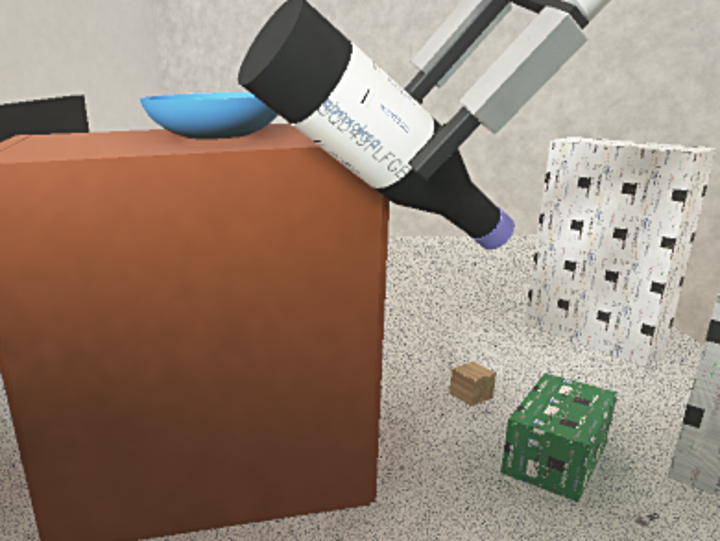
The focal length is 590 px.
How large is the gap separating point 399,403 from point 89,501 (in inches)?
15.81

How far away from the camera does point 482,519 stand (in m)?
0.566

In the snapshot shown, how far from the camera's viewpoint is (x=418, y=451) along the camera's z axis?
66.3cm

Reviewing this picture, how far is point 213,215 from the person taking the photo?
438 millimetres

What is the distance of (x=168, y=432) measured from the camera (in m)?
0.482

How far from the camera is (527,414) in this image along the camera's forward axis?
0.623 m

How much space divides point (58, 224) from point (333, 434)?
29.7 centimetres

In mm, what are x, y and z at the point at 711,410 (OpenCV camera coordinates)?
(328, 136, 607)

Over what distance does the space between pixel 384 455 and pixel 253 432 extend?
19.8cm

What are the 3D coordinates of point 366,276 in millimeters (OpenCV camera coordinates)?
(3, 6, 495)

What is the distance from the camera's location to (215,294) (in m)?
0.458

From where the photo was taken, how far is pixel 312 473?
21.29 inches

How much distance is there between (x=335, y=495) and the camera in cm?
55.7

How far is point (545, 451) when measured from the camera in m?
0.602

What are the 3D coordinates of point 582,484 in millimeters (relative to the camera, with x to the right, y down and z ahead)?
(210, 208, 594)
